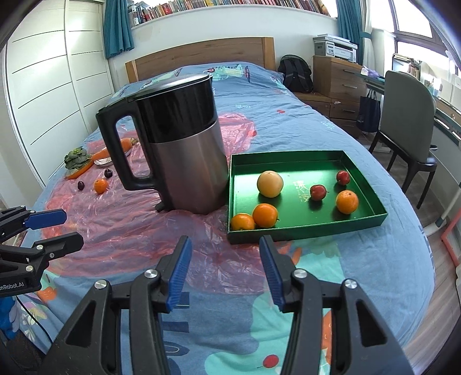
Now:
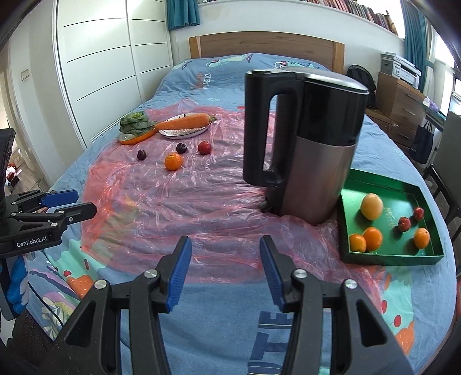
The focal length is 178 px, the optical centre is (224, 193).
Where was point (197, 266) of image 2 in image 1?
[111, 263]
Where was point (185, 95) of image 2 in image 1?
[122, 121]
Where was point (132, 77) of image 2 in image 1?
[76, 112]
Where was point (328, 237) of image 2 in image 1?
[216, 223]
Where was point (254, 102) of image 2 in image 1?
[104, 132]
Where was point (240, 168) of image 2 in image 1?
hidden
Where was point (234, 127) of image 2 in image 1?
hidden
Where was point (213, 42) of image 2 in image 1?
[148, 63]
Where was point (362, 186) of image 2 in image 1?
[265, 167]
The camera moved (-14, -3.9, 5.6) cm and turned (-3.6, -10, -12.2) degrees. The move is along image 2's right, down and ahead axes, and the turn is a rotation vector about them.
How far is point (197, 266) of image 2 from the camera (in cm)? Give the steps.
Match in image 1: (111, 263)
Lens distortion: too large to triangulate
Depth by eye ≈ 24.2 cm
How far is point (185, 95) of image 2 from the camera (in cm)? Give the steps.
Match in image 1: (122, 121)
Lens distortion: too large to triangulate
Depth by eye ≈ 98.9 cm
